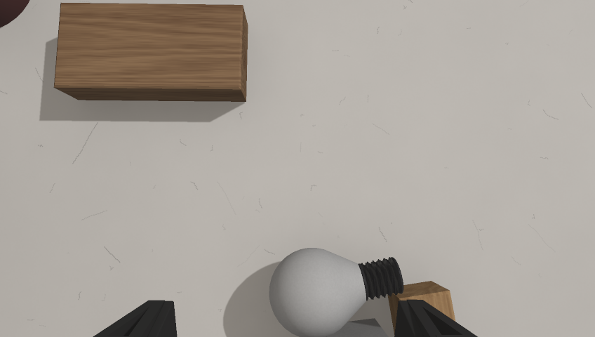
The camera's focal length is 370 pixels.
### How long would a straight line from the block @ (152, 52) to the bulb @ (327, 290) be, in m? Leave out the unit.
0.134

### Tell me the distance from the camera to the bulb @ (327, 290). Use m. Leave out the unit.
0.151

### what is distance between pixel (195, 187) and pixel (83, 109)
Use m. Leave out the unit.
0.073

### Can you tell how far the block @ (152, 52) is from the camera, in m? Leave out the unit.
0.177

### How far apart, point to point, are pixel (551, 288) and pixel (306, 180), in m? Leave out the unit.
0.135

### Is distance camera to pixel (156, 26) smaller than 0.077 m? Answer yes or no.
No.

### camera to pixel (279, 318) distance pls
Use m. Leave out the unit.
0.158

